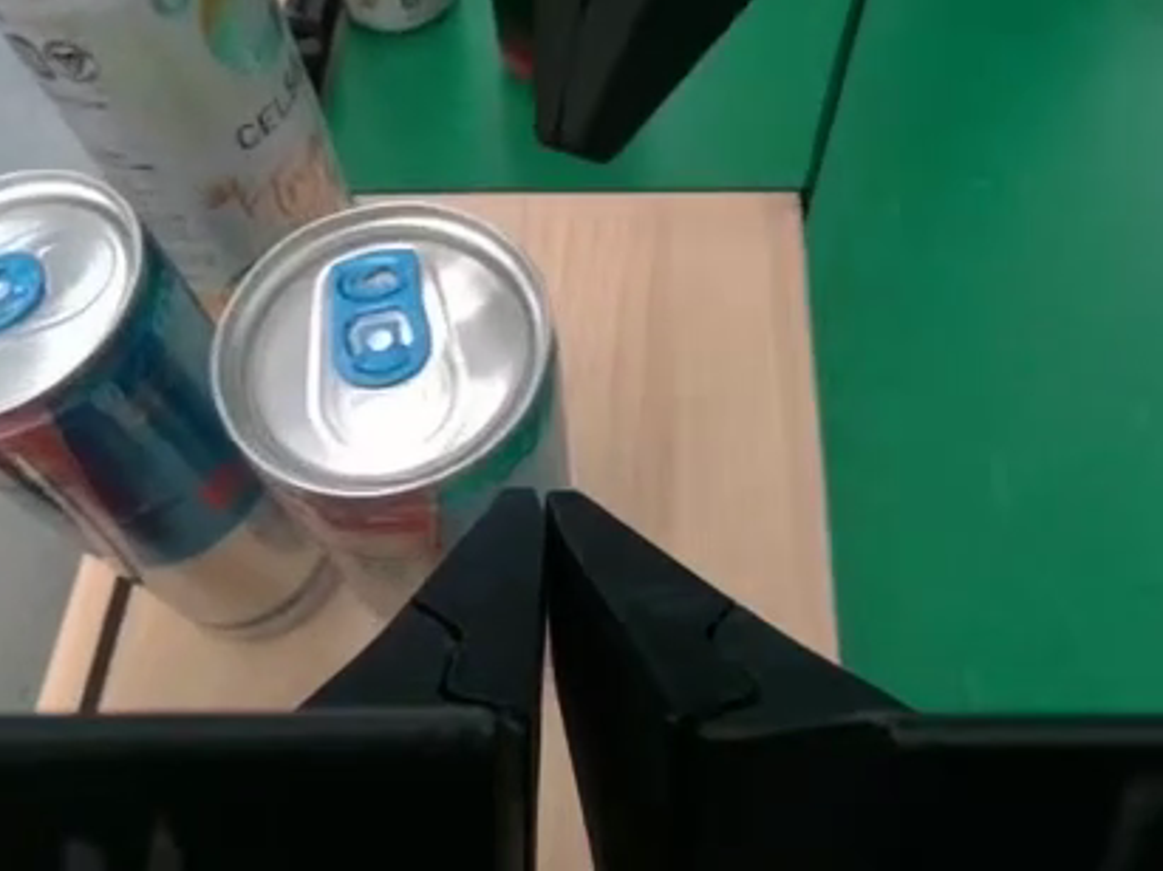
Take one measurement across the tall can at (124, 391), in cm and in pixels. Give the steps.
True size ≈ 4.8 cm
Opposite edges: (46, 508), (190, 295)
Apparent size = sqrt((190 - 46)^2 + (508 - 295)^2) = 257 px
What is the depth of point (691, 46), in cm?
13.3
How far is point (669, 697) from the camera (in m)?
0.061
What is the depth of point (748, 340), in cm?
28.1
